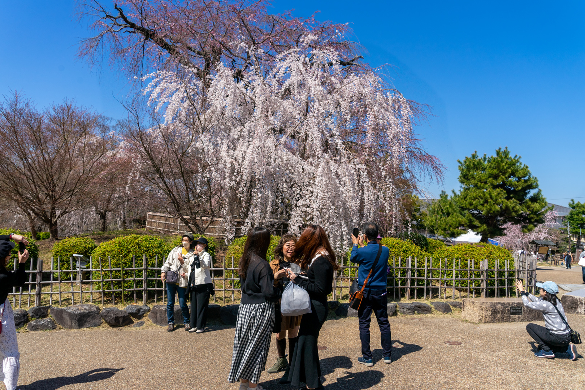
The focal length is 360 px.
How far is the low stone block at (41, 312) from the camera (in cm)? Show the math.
Endpoints: (27, 311), (52, 306)
Physical size ≈ 41.4 cm
Apparent size = √((52 - 27)² + (311 - 306)²) = 25 px
Depth = focal length × physical size / apparent size = 360 × 41.4 / 25 = 596.2 cm
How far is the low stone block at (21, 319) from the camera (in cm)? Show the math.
Endpoints: (19, 308), (19, 328)
Physical size ≈ 30.2 cm
Apparent size = 328 - 308 = 20 px
Depth = focal length × physical size / apparent size = 360 × 30.2 / 20 = 543.6 cm
